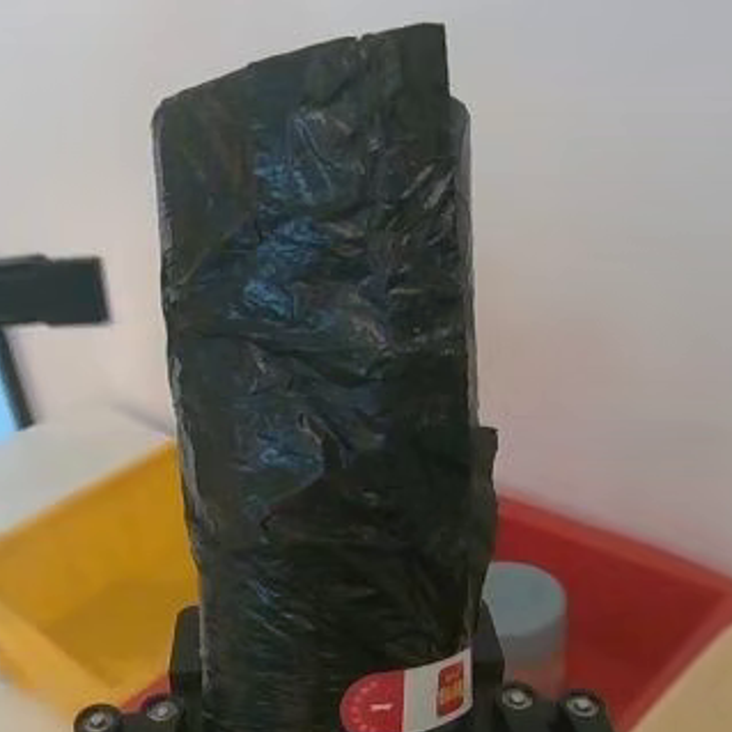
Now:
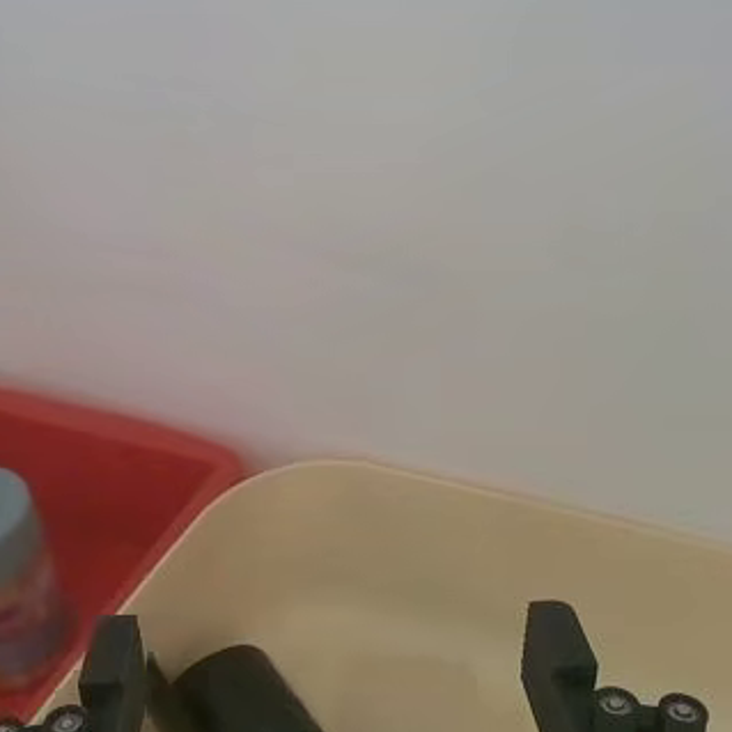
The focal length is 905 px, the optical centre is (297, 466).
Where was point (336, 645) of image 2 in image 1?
out of view
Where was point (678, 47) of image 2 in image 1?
out of view
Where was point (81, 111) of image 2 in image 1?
[650, 284]
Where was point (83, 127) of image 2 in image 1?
[648, 296]
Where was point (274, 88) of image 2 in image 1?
out of view
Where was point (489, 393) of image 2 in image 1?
out of view
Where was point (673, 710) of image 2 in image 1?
on the gripper
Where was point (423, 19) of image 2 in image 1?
out of view
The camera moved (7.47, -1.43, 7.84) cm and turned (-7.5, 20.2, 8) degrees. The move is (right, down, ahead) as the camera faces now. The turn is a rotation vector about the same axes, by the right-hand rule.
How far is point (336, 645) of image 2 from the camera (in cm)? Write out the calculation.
Match in image 1: out of view, so can't triangulate
Depth: about 36.5 cm
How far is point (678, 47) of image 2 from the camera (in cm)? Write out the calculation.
Match in image 1: out of view, so can't triangulate
Depth: about 22.2 cm
